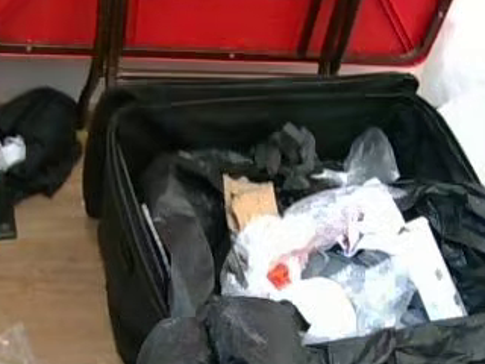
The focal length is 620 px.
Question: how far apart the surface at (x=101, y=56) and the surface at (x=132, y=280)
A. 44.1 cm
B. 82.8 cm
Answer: A.

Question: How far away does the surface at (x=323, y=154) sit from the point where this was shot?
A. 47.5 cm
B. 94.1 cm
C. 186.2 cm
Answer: B.

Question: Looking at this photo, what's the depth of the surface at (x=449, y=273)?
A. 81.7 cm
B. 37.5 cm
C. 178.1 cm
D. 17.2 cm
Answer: A.

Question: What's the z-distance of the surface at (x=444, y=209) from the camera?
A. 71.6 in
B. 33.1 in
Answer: B.

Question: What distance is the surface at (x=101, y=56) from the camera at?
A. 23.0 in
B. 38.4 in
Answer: B.

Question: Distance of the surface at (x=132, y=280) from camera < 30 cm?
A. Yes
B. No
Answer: B.

